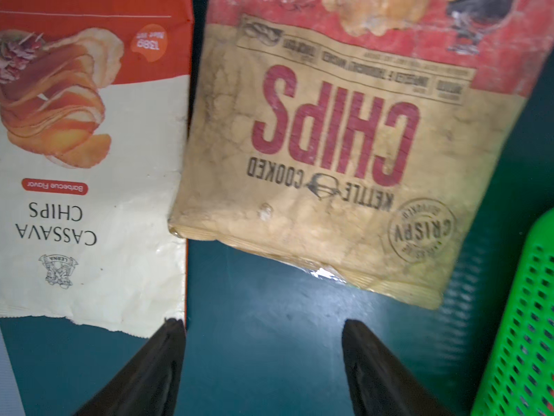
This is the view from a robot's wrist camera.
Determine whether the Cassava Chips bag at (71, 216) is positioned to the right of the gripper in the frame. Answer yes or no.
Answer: No
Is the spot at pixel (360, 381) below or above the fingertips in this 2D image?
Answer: Below
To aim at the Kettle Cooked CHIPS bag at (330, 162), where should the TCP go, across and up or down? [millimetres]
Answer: 46 mm right, 39 mm up
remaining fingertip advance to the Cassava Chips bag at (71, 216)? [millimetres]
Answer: 92 mm
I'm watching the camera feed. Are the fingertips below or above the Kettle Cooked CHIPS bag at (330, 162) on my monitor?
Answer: Below
